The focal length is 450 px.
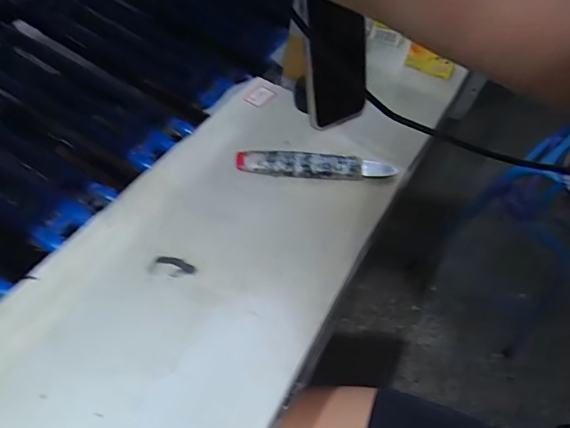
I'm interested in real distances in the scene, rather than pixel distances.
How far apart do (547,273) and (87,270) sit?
131.3cm

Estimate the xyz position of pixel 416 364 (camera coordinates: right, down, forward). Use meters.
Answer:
(0.330, 0.377, 1.123)

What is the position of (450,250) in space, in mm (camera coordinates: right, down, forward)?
(465, 102, 1261)

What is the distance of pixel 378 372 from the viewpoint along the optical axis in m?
1.11

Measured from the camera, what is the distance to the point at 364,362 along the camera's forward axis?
3.645ft

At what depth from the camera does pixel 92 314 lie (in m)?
0.35

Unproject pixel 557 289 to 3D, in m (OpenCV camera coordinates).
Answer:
(0.808, 0.223, 1.325)

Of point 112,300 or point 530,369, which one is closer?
point 112,300

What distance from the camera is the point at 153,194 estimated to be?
428 millimetres

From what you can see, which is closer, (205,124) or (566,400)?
(205,124)

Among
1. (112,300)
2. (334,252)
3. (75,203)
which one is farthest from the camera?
(75,203)

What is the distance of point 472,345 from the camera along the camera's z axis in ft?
3.90

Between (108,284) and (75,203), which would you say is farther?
(75,203)

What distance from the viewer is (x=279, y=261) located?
408 millimetres

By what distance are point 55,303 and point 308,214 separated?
23.5cm

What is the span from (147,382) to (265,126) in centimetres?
29.2

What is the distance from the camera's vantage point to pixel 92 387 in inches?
12.69

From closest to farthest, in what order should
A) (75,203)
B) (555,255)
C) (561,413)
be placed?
(75,203) < (561,413) < (555,255)

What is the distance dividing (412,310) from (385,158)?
2.685 feet

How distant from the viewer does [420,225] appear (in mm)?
1234

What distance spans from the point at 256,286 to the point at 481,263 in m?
1.06

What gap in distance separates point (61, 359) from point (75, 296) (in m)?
0.05

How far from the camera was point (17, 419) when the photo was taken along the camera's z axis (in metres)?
0.30
